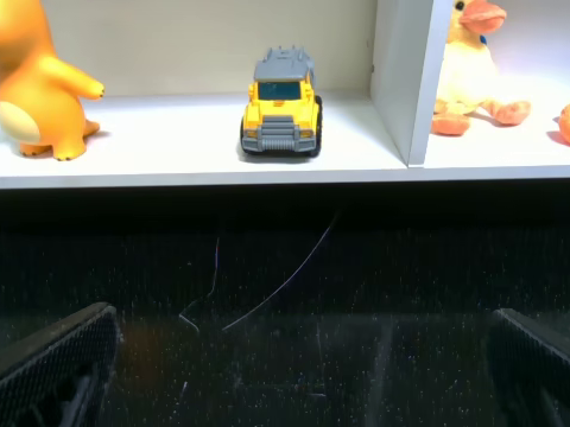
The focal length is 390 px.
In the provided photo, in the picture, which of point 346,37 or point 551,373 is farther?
point 346,37

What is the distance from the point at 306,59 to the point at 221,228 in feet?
0.614

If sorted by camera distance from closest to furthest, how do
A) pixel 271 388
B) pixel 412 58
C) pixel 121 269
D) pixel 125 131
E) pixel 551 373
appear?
pixel 551 373 → pixel 271 388 → pixel 412 58 → pixel 121 269 → pixel 125 131

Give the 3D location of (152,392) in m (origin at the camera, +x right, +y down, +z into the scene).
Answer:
(-0.086, 0.116, 0.246)

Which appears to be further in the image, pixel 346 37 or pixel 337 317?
pixel 346 37

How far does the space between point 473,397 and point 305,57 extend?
26.6cm

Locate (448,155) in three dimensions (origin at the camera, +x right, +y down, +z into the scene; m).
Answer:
(0.129, -0.046, 0.306)

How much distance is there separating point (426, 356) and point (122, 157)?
0.931 ft

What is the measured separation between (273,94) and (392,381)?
215mm

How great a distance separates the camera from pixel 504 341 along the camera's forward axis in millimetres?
91

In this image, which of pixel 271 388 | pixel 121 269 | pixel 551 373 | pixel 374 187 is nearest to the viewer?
pixel 551 373

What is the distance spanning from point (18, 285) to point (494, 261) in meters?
0.425

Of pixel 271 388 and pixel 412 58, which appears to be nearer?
pixel 271 388

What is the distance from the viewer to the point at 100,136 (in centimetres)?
36.1

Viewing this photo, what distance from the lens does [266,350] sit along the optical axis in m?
0.272

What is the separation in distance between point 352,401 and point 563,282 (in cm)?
21.5

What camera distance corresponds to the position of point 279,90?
0.930 feet

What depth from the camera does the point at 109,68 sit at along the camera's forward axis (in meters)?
0.442

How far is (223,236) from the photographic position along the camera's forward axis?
38.8 centimetres

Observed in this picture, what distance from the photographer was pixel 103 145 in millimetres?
345

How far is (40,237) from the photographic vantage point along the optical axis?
393 mm

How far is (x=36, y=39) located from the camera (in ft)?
0.924

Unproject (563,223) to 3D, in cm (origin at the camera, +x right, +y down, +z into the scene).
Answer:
(28.1, 1.0, 39.1)
